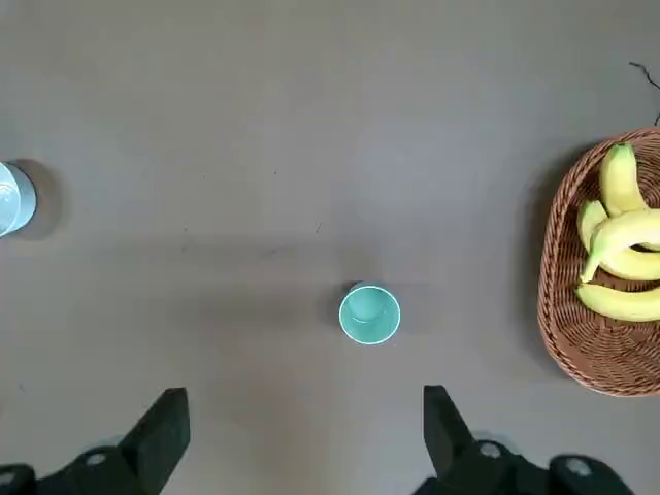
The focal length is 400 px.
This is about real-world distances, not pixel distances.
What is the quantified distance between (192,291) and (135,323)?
0.337 ft

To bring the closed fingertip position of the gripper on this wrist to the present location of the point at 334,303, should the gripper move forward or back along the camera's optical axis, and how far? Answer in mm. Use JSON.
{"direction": "forward", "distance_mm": 435}

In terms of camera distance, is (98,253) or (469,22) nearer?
(469,22)

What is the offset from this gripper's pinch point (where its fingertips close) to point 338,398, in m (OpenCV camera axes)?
(0.020, 0.173, 0.452)

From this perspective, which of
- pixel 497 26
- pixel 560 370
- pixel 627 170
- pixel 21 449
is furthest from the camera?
pixel 21 449

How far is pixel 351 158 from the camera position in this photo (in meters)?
0.57

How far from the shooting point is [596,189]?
0.53m

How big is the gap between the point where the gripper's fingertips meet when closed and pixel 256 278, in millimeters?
446

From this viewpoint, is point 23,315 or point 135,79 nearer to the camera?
point 135,79

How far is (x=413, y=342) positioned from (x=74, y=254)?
0.52 meters

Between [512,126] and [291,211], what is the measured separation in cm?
33.3

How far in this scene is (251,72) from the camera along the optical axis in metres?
0.56

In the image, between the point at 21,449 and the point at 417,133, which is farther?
the point at 21,449

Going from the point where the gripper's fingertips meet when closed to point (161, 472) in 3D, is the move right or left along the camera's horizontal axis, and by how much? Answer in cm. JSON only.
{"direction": "left", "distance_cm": 4.4}

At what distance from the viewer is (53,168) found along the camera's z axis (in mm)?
580

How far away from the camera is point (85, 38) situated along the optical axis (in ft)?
1.83

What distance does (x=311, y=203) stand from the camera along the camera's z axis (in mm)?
575

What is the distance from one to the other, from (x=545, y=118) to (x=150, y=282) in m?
0.62

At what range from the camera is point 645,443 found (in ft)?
1.96

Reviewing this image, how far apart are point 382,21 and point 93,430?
2.466 ft

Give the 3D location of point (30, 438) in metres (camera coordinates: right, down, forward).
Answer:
(-0.477, 0.301, 0.630)

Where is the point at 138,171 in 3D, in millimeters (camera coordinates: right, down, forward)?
(-280, -113, 577)

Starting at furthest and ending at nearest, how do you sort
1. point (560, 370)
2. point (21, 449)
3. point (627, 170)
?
point (21, 449)
point (560, 370)
point (627, 170)

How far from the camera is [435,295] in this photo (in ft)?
1.92

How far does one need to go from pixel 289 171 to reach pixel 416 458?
47.7 cm

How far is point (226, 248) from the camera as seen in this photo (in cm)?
58.6

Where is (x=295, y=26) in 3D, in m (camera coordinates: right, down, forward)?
(-0.050, -0.309, 0.549)
